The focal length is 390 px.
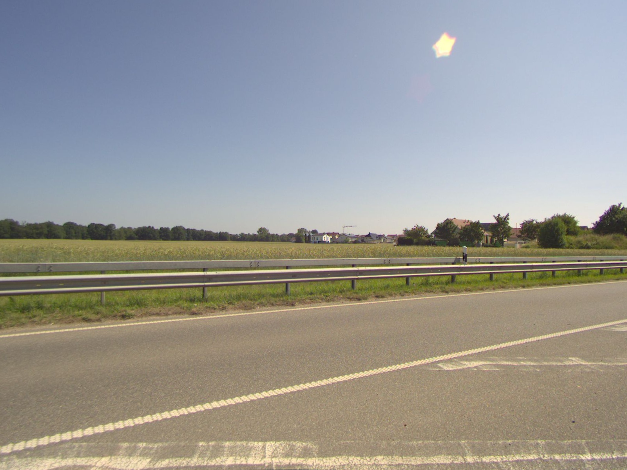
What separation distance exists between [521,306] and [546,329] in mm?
2137

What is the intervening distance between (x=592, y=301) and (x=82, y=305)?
11379mm

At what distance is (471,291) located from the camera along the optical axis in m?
10.8

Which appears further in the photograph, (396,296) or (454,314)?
(396,296)

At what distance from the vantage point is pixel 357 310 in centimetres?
778

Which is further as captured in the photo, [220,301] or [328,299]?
[328,299]

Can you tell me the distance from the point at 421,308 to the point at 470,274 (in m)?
7.40

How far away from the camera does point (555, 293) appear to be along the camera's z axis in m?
11.0

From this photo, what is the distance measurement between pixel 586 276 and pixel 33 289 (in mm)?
17649

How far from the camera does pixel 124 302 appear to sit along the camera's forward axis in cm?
710

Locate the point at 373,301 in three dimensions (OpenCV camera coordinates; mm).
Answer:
(1345, 1445, 8795)

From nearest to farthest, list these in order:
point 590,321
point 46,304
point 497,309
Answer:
1. point 46,304
2. point 590,321
3. point 497,309

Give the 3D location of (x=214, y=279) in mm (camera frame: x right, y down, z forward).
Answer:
(-2067, 892, 7961)

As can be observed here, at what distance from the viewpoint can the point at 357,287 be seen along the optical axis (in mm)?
9906

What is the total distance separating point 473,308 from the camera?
326 inches

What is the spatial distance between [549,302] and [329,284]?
17.2 feet

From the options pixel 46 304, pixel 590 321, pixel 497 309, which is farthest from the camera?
pixel 497 309

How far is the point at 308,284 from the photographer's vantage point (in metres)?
11.5

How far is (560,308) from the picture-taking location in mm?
8582

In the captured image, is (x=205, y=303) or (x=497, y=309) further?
(x=497, y=309)

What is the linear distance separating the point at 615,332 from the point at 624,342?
0.54 m

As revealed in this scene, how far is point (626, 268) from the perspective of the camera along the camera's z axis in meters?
19.0

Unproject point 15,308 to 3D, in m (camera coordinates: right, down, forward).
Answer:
(-4.96, 1.17, 6.20)
